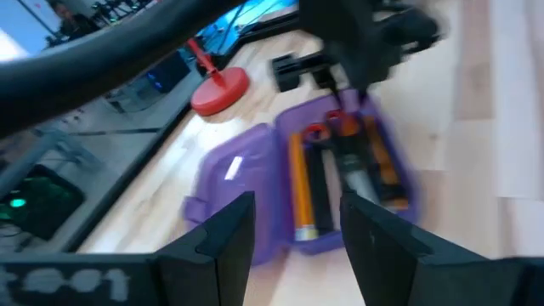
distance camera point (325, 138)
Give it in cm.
38.6 centimetres.

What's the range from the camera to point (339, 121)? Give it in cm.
38.4 centimetres.

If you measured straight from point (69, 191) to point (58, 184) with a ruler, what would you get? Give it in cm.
10.7 centimetres.

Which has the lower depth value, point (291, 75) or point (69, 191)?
Point (291, 75).

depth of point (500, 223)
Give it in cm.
22.9 centimetres.

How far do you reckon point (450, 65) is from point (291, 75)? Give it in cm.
23.8 centimetres.

